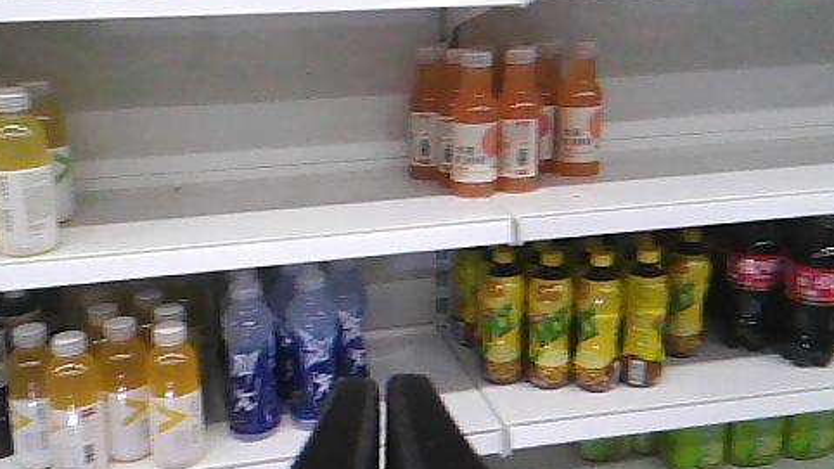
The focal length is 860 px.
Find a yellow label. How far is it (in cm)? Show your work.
Location: (689, 272)
Endpoints: (687, 335), (690, 257)
Apparent span = √((690 - 687)² + (335 - 257)²) = 78 px
Real span ≈ 12.4 cm
Depth = focal length · real span / apparent span = 860 · 12.4 / 78 = 136.7 cm
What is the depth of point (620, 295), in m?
1.216
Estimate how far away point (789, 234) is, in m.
1.328
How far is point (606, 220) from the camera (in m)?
1.108
